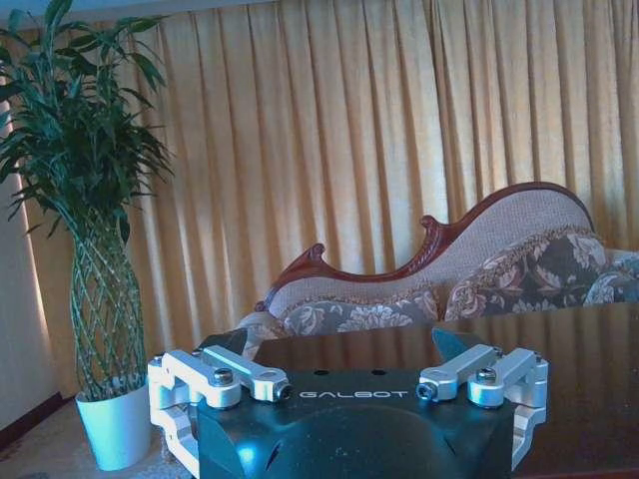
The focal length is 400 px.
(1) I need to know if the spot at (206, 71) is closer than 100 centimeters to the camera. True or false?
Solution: False.
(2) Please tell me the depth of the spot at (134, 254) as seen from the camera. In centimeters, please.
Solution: 246.3 centimeters.
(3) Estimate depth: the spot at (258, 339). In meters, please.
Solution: 1.529 meters.
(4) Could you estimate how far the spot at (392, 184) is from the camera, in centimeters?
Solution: 244.3 centimeters.
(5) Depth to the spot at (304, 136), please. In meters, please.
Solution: 2.428 meters.
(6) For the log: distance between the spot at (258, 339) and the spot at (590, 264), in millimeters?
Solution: 1405 millimeters.
